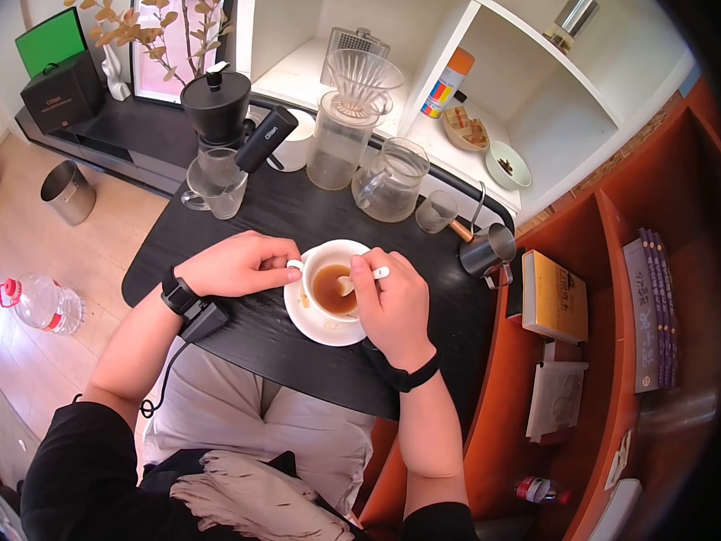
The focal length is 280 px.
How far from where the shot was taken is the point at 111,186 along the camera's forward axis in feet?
2.953

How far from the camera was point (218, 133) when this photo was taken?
30.2 cm

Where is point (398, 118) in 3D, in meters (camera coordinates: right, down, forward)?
(0.092, -0.334, 0.546)

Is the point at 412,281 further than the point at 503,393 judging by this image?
No

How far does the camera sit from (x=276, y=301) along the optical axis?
0.367 meters

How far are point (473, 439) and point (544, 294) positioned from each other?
0.334 meters

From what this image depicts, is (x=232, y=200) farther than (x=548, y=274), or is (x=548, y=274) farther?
(x=548, y=274)

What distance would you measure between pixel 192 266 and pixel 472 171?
583mm

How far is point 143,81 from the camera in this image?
773 millimetres

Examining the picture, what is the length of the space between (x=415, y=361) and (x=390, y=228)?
0.808ft

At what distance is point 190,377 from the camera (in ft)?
1.303

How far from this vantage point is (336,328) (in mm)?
376

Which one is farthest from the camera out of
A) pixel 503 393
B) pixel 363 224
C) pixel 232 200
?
pixel 503 393

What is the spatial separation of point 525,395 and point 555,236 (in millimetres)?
381

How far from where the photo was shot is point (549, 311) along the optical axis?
498 mm

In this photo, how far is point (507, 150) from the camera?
563 mm

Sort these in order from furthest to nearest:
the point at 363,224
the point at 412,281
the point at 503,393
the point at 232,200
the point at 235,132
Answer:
the point at 503,393
the point at 363,224
the point at 232,200
the point at 235,132
the point at 412,281

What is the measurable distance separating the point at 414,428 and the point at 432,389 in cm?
6.2

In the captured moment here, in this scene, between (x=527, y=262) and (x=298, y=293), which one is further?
(x=527, y=262)

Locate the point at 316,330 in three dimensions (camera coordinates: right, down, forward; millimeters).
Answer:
(-57, 80, 358)

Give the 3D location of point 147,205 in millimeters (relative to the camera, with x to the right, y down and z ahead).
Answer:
(-927, -289, 927)

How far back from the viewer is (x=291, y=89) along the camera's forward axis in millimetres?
488

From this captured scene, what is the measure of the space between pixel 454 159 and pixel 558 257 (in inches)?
14.17
